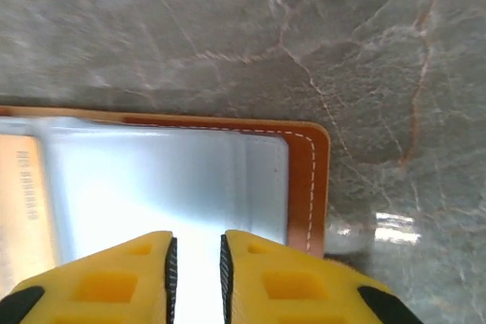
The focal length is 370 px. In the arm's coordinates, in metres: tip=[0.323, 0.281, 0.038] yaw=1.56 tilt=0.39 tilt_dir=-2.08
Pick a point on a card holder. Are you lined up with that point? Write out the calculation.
Card holder: at (316, 177)
Going straight down, the gripper lands at: (218, 215)
Gap right in the image ≈ 0.026 m
Gap up in the image ≈ 0.014 m
Image right, in the arm's axes = (cos(yaw), sin(yaw)) = (cos(1.56), sin(1.56)) = (0.011, 1.000)
Image up, in the arm's axes = (-sin(yaw), cos(yaw)) = (-1.000, 0.011)
Move = gap right * image right + gap up * image up = 0.026 * (0.011, 1.000) + 0.014 * (-1.000, 0.011) = (-0.014, 0.026) m
Goal = tip + move = (0.323, 0.281) + (-0.014, 0.026) = (0.309, 0.307) m
Distance to move = sqrt((-0.014)^2 + 0.026^2) = 0.030 m
Lined up (within 0.02 m)? 0.030 >= 0.02, so no
